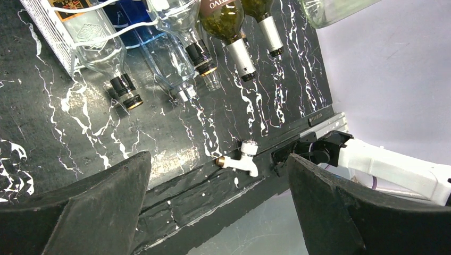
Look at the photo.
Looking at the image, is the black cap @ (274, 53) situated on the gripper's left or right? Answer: right
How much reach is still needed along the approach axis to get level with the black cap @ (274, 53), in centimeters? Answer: 30.3 cm
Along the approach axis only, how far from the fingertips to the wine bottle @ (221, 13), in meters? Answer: 0.279 m
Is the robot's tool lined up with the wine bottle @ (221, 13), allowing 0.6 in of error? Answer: no
